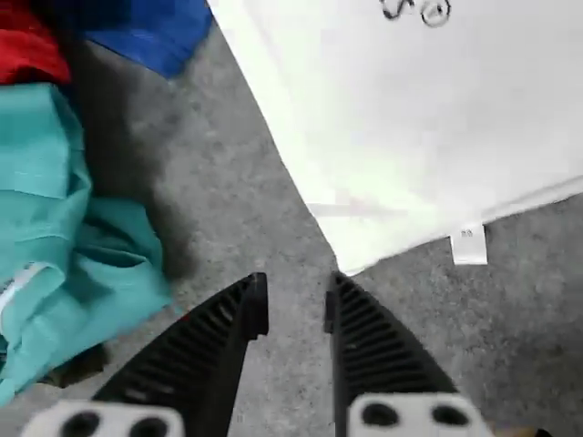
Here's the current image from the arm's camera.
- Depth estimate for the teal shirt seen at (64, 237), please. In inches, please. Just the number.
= 7.1
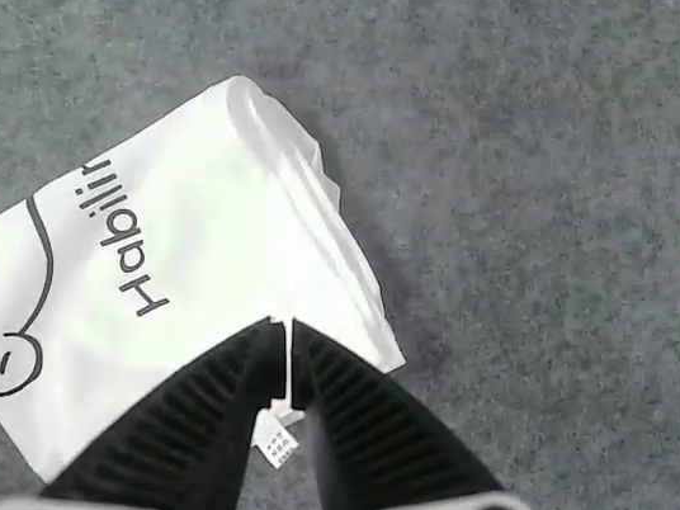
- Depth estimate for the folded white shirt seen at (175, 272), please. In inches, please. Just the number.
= 9.6
